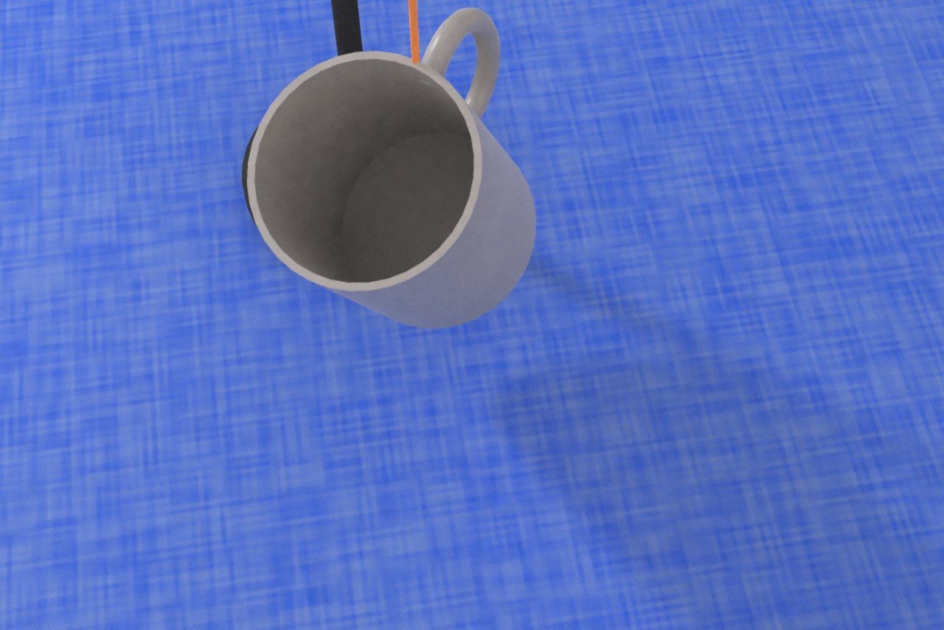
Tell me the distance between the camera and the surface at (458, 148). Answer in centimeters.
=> 61.9 centimetres.
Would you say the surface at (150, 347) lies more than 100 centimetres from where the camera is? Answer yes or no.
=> No.
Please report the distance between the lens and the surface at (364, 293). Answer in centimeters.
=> 51.4 centimetres.
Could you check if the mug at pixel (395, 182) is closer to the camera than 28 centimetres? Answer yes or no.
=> No.
